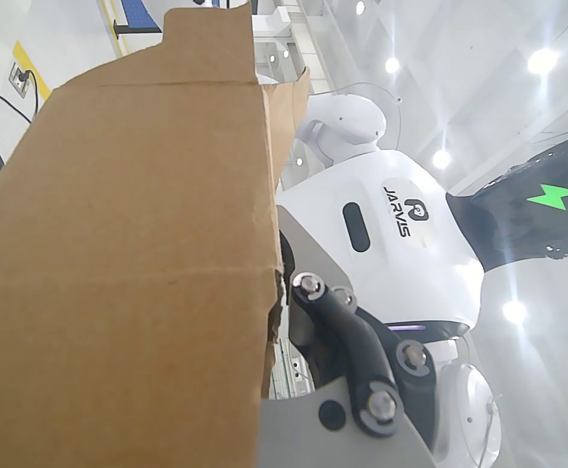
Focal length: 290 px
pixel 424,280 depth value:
36 centimeters
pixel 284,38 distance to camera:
623 centimeters
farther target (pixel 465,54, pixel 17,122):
pixel 465,54
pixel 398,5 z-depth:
442 centimeters
